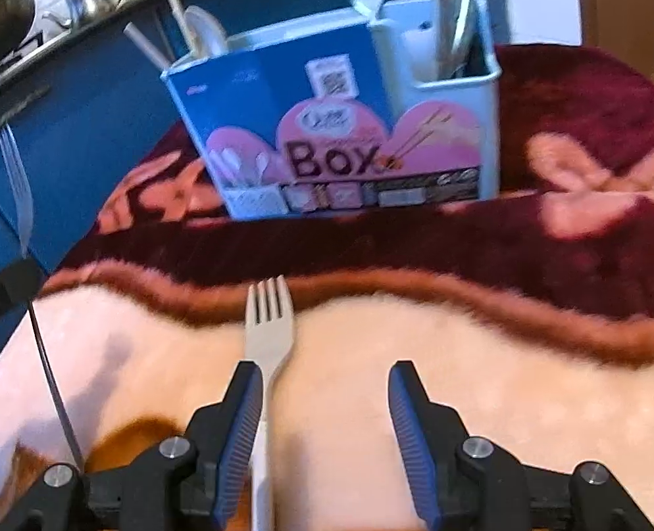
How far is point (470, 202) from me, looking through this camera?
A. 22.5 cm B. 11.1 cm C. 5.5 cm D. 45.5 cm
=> A
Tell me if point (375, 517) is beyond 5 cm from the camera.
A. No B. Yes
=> B
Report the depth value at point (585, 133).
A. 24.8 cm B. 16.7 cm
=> A
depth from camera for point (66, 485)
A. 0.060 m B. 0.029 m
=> A
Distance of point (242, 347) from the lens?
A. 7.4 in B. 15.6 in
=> A
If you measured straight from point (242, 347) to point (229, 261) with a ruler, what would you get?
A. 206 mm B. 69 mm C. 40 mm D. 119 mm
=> B
